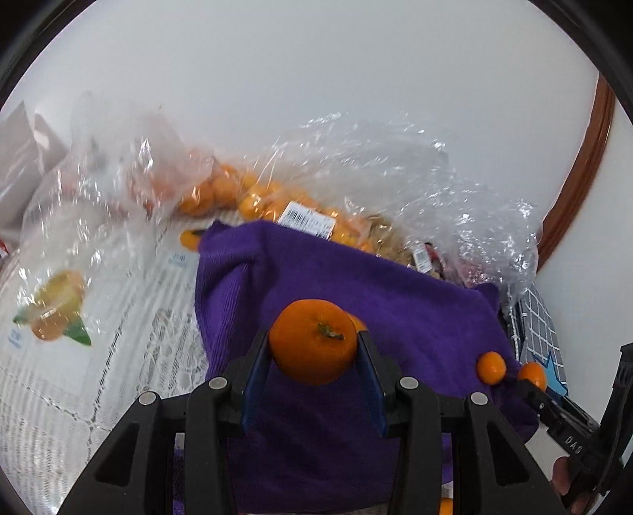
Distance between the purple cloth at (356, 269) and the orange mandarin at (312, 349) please Around 148 millimetres.
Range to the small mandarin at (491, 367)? Around 203 millimetres.
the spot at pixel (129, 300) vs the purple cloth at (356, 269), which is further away The purple cloth at (356, 269).
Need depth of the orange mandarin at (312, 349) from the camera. Around 102 millimetres.
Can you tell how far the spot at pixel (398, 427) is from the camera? Around 62 millimetres.
